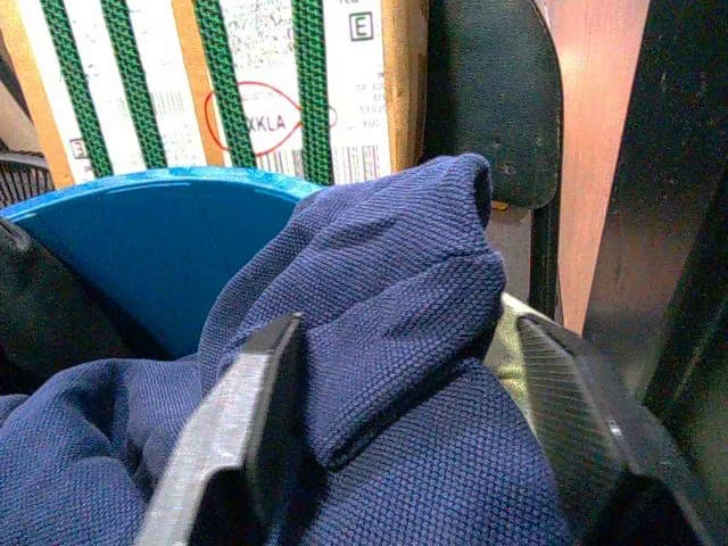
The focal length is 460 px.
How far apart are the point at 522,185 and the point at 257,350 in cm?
29.9

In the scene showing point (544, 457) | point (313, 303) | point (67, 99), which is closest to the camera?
point (544, 457)

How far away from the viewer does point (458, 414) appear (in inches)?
3.49

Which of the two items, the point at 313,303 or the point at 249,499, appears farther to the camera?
the point at 313,303

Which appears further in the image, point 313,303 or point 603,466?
point 313,303

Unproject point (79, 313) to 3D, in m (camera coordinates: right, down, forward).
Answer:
(-0.157, 0.027, 0.251)

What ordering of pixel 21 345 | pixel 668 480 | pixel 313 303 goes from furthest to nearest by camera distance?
pixel 21 345 → pixel 313 303 → pixel 668 480

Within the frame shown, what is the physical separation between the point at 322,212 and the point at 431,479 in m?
0.086

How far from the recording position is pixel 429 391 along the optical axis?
92 mm

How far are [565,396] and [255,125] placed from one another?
226 millimetres

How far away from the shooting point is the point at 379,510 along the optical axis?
0.268 ft

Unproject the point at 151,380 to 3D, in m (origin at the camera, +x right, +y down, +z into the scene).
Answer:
(-0.090, 0.050, 0.194)

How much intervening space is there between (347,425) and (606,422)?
4.5 centimetres

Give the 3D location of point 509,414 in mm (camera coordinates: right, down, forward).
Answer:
(28, 29, 89)

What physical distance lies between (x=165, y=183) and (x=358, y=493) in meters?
0.206

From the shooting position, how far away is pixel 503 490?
8.0cm

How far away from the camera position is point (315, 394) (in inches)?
3.95

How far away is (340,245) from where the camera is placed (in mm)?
121

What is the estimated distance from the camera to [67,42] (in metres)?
0.268

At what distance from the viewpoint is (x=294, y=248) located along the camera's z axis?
0.474 ft

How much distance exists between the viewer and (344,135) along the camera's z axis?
9.88 inches

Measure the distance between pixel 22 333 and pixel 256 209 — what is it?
0.433ft

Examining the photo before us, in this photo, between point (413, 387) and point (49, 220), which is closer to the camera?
point (413, 387)
